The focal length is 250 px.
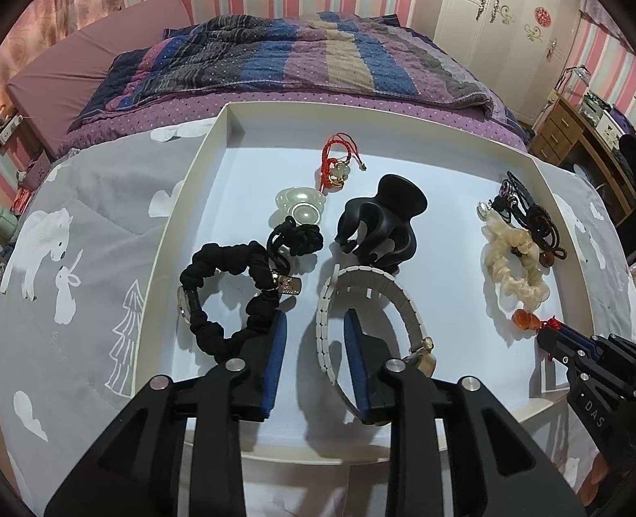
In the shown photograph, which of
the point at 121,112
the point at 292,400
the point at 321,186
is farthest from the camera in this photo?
the point at 121,112

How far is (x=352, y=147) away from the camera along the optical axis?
20.5cm

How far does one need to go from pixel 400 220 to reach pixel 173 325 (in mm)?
146

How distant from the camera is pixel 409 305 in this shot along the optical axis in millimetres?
125

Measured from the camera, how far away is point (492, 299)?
6.09 inches

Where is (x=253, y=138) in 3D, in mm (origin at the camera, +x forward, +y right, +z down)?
(205, -57, -108)

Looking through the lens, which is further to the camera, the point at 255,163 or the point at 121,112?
the point at 121,112

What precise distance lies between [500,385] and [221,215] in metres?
0.233

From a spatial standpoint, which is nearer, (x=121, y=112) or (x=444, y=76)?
(x=121, y=112)

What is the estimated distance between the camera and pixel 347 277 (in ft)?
0.438

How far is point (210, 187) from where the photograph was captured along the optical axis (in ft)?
0.581

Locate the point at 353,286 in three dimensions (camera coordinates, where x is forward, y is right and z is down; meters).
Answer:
(0.142, 0.020, 0.015)

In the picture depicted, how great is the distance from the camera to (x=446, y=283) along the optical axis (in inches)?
6.22

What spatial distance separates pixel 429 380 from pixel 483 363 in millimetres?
104

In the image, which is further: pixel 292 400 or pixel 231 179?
pixel 231 179

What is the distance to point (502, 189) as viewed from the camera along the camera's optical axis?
19.5 cm

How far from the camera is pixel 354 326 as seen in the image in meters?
0.105

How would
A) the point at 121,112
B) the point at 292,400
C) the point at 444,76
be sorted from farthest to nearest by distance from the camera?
the point at 444,76 > the point at 121,112 > the point at 292,400

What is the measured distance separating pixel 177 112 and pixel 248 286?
91.6 centimetres

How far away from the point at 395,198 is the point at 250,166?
0.119 m

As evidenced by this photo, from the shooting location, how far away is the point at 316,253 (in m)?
0.161

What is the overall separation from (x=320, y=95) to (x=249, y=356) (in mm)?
885

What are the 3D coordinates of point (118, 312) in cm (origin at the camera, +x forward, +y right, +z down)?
(13.0, -13.5, 3.7)
